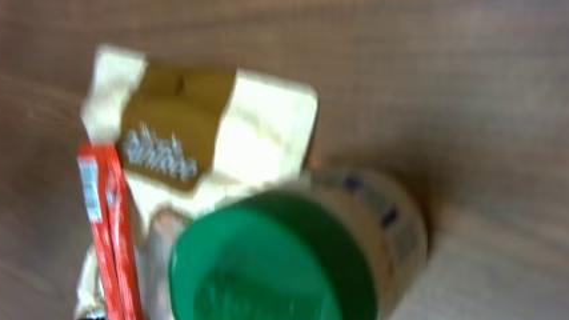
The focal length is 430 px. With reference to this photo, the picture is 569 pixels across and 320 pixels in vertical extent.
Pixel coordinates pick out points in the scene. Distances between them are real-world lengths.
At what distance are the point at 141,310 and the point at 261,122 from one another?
0.133m

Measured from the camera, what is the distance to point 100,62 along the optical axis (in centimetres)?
27.5

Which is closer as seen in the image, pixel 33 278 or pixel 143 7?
pixel 143 7

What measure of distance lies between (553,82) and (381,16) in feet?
0.230

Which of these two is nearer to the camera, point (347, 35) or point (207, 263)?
point (207, 263)

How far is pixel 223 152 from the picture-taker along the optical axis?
0.694 feet

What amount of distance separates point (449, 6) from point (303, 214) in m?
0.100

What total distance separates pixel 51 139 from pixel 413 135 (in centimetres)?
26.5

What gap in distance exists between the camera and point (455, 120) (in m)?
0.166

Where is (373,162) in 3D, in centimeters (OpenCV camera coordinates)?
(3.9, 0.1, 18.8)

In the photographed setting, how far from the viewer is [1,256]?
1.307ft

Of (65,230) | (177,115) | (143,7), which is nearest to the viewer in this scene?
(177,115)

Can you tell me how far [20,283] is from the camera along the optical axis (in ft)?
1.276

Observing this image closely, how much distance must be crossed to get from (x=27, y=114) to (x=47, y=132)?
2.7 centimetres

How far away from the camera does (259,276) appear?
119 millimetres

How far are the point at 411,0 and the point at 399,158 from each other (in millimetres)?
63

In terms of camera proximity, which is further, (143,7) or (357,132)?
(143,7)

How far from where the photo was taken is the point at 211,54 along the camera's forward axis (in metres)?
0.229

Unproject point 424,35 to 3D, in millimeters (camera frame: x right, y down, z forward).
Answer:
(55, -49, 168)

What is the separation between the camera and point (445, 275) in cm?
17.7

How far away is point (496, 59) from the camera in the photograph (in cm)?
15.5

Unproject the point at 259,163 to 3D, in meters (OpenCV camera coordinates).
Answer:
(-0.011, 0.002, 0.205)

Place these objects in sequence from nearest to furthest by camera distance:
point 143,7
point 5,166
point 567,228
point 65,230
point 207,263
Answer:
point 207,263 → point 567,228 → point 143,7 → point 65,230 → point 5,166
